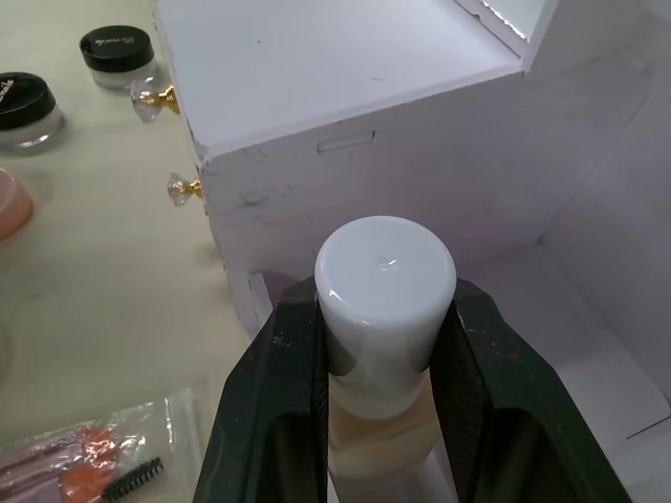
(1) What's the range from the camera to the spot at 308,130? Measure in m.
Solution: 0.115 metres.
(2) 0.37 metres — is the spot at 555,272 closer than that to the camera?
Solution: Yep.
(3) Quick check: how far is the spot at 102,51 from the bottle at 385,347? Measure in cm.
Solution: 34.4 centimetres.
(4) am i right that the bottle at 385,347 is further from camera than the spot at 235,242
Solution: Nope.
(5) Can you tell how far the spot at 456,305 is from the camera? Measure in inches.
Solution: 3.0 inches.
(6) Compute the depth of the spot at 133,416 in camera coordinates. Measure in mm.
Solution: 183 millimetres.
